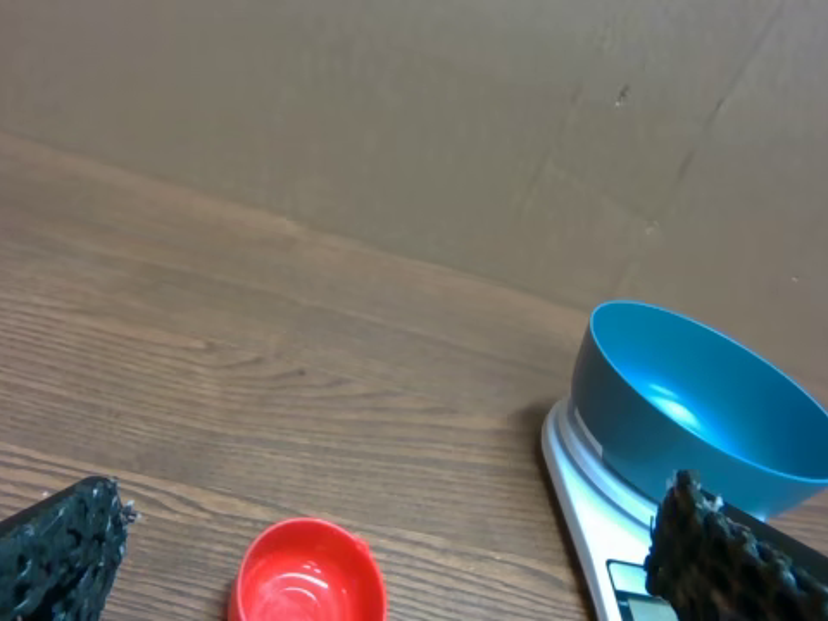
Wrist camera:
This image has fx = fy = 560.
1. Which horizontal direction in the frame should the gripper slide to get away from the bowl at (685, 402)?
left
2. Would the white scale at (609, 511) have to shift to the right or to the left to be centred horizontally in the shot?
left
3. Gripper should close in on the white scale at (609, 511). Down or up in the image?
down
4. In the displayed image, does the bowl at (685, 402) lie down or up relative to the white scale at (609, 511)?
up
